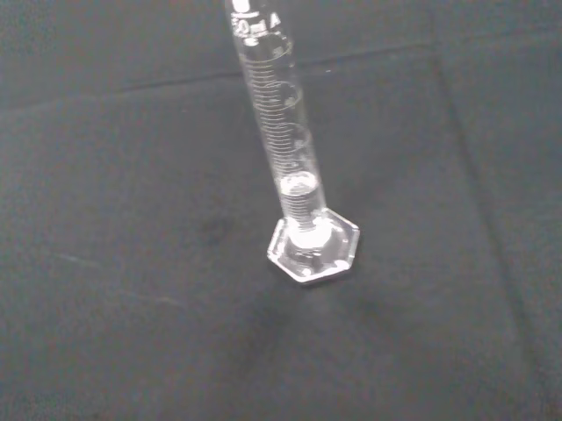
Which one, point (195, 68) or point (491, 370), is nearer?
point (491, 370)

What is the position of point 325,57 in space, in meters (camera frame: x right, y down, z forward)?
(0.040, -0.148, 0.516)

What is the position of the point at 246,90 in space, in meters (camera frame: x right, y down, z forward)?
(-0.035, -0.114, 0.503)

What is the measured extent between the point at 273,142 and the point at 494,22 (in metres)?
0.328

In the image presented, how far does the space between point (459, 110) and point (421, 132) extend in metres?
0.039

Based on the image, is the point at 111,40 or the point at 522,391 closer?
the point at 522,391

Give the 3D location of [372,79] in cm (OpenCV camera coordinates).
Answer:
(8.0, -11.8, 48.0)

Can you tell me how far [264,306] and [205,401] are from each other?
0.067 meters

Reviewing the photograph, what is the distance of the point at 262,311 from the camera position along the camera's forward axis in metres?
0.338

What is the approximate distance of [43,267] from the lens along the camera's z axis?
399 millimetres

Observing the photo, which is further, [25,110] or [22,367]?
[25,110]

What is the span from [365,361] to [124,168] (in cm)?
26.9

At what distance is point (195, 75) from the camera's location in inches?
21.13

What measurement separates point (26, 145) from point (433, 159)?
37.0 centimetres

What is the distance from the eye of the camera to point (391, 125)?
43.3cm

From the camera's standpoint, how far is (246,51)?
245mm

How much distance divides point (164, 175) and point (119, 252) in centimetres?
7.9

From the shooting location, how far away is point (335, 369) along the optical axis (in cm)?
30.3

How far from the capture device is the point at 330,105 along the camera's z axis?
46.5 centimetres

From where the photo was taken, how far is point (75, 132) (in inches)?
20.07

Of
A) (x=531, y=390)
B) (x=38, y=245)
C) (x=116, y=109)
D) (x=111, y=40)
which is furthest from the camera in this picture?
(x=111, y=40)

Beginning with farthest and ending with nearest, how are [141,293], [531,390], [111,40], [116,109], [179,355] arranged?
1. [111,40]
2. [116,109]
3. [141,293]
4. [179,355]
5. [531,390]

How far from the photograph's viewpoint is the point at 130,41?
0.607 meters
